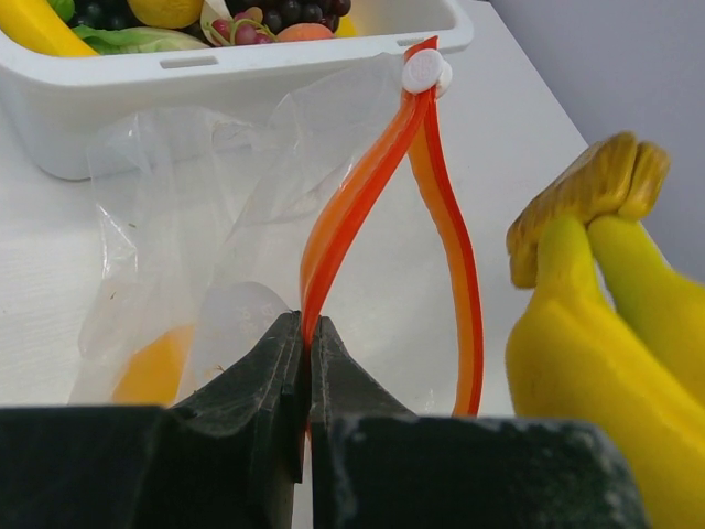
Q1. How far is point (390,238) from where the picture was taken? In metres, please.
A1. 0.503 m

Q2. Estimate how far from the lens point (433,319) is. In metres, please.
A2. 0.480 m

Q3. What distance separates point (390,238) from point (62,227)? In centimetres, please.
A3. 30.2 cm

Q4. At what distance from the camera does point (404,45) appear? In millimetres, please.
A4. 413 mm

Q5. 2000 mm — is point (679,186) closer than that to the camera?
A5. Yes

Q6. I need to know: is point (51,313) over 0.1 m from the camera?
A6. Yes

